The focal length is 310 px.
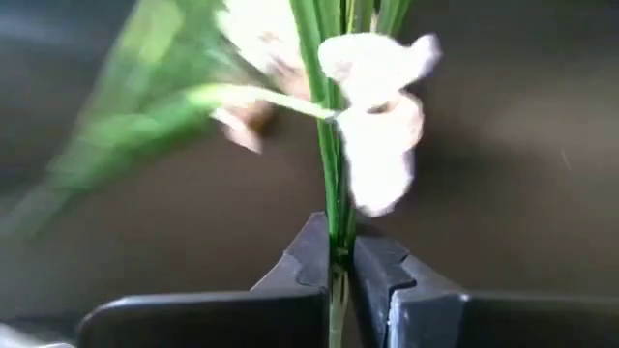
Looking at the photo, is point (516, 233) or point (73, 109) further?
point (73, 109)

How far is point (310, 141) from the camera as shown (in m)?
0.157

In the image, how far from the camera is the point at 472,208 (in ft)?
0.485

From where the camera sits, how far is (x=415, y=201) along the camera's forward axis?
6.04 inches

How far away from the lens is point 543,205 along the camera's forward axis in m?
0.140

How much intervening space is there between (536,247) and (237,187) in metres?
0.152

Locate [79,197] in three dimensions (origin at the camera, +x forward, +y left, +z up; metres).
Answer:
(0.205, 0.156, -0.015)

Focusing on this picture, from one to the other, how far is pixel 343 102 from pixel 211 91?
0.319ft

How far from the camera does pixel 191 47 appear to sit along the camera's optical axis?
161mm

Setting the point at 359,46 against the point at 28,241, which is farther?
the point at 28,241

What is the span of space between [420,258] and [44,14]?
249mm

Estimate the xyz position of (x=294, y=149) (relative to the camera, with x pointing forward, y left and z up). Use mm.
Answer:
(162, 11, 13)

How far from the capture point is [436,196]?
0.493 feet

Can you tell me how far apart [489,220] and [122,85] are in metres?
0.207

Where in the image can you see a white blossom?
[379, 126]

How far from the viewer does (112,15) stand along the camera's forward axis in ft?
0.552

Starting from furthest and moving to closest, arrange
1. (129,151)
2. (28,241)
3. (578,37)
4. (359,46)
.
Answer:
(28,241)
(129,151)
(578,37)
(359,46)

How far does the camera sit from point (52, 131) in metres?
0.198
